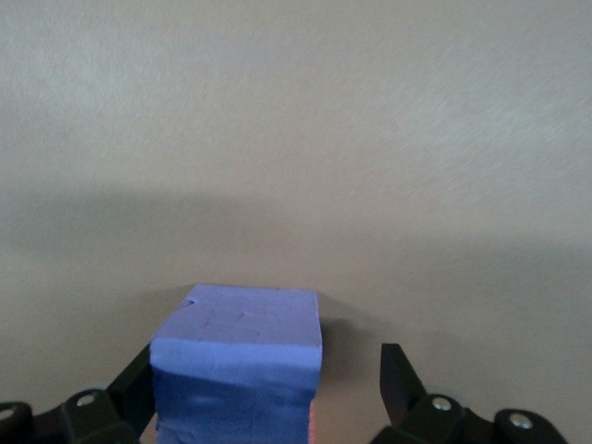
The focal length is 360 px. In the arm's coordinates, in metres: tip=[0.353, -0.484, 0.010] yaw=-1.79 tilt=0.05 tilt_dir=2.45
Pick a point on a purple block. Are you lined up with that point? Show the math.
Purple block: pixel (239, 363)
Where the gripper would land: (276, 361)
Gap right in the image ≈ -0.009 m
Gap up in the image ≈ 0.021 m
Image right, in the arm's axes = (cos(yaw), sin(yaw)) = (cos(-1.79), sin(-1.79)) = (-0.217, -0.976)
Image up, in the arm's axes = (-sin(yaw), cos(yaw)) = (0.976, -0.217)
Move = gap right * image right + gap up * image up = -0.009 * (-0.217, -0.976) + 0.021 * (0.976, -0.217) = (0.022, 0.004) m
New position = tip + move = (0.353, -0.484) + (0.022, 0.004) = (0.375, -0.480) m
Distance to move = sqrt(0.022^2 + 0.004^2) = 0.022 m
Lined up (within 0.02 m)? 0.022 >= 0.02, so no
